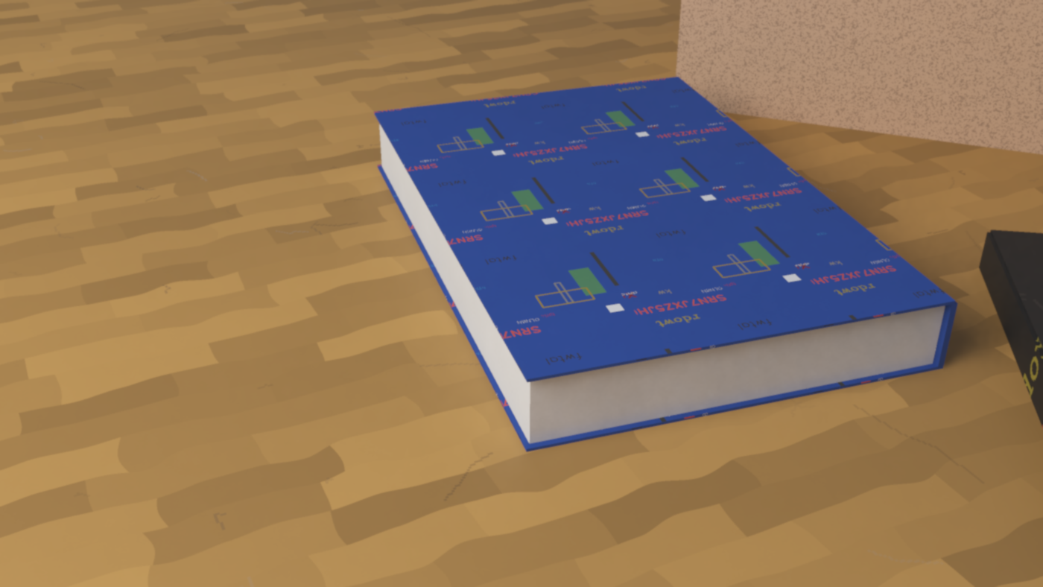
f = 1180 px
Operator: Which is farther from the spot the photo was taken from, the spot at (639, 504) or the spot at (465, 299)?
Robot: The spot at (465, 299)
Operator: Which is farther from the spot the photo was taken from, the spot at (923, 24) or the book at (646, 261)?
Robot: The spot at (923, 24)
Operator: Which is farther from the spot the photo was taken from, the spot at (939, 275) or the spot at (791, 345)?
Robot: The spot at (939, 275)
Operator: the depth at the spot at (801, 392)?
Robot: 34.1cm
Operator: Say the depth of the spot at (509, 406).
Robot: 33.4cm
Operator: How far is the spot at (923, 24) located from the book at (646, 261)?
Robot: 20.0cm
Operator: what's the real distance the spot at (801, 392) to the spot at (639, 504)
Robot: 7.0cm
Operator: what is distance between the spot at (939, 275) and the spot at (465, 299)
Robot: 16.4cm
